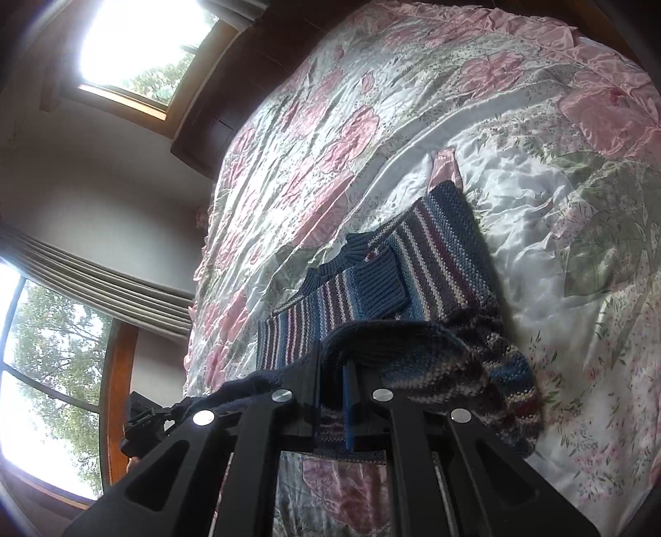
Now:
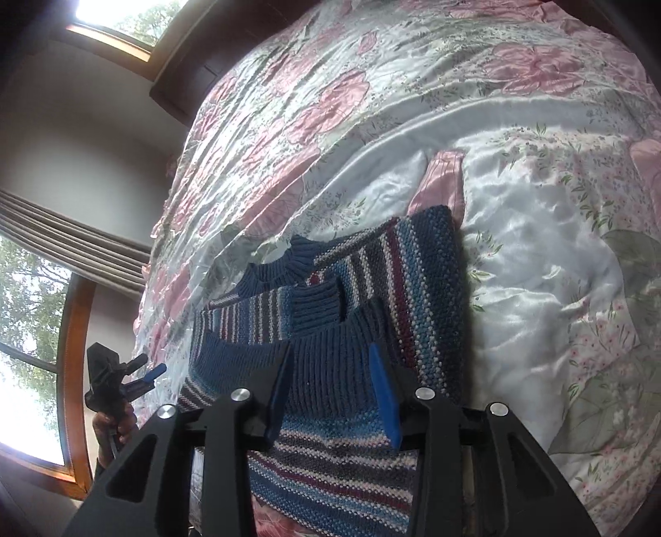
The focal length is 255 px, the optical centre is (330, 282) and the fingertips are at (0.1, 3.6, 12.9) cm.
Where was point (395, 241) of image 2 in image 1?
[424, 208]
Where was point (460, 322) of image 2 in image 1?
[478, 243]
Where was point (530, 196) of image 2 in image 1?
[498, 158]
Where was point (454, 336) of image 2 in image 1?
[478, 252]
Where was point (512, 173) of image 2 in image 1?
[485, 149]
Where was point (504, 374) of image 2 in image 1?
[512, 257]
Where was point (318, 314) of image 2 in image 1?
[380, 275]
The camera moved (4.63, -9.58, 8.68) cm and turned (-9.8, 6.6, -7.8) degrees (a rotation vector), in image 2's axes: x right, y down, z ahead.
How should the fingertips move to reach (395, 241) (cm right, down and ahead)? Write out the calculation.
In image 1: (424, 208)
Lens distortion: too large to triangulate
Depth ≈ 21.1 cm
Right of the camera ≈ 5.5 cm
Down from the camera ≈ -3.6 cm
From the fingertips = (right, down, depth) - fingertips = (5.5, -3.6, 21.1) - (0.1, 3.6, 12.9) = (5.4, -7.2, 8.2) cm
Would closing now pinch that exact spot? no
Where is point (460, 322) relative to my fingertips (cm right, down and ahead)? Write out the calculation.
In image 1: (478, 243)
Lens distortion: too large to triangulate
Depth ≈ 15.6 cm
Right of the camera ≈ 8.8 cm
Down from the camera ≈ 2.7 cm
From the fingertips = (right, down, depth) - fingertips = (8.8, 2.7, 15.6) - (0.1, 3.6, 12.9) = (8.7, -0.9, 2.7) cm
Would closing now pinch that exact spot? no
